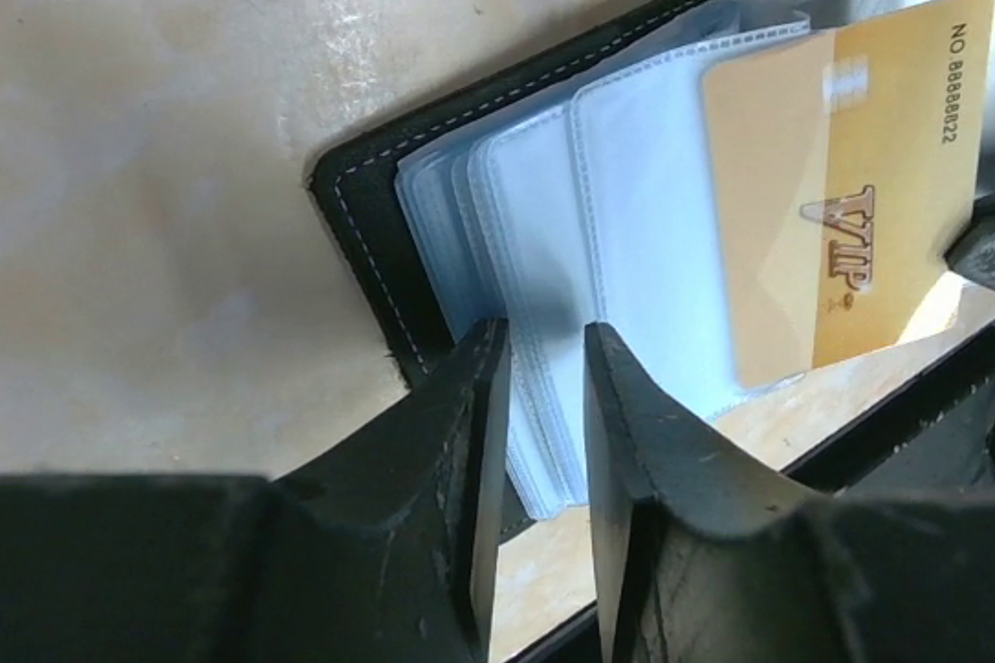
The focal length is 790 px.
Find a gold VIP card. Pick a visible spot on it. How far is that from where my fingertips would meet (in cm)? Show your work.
Where the fingertips would meet: pixel (539, 343), depth ≈ 14.9 cm
Gold VIP card: pixel (847, 110), depth ≈ 14.8 cm
Ahead = object depth - fingertip depth = 14.8 - 14.9 = -0.1 cm
Right of the fingertips ≈ 5.8 cm
Down from the fingertips ≈ -4.4 cm
Total distance = √(ahead² + right² + down²) = √((-0.1)² + 5.8² + (-4.4)²) = 7.3 cm
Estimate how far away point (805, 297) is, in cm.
17.3
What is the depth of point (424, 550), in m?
0.076
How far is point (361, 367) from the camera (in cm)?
14.3
